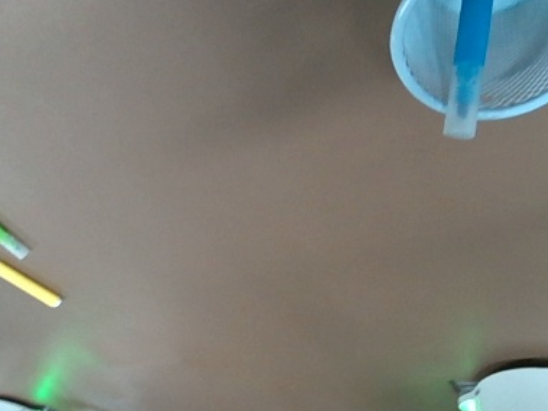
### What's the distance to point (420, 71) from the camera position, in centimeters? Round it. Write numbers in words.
Twenty-nine centimetres.

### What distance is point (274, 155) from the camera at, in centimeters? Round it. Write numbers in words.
Forty-seven centimetres.

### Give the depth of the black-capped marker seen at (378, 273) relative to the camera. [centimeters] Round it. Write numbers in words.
No black-capped marker in view.

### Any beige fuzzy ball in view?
No.

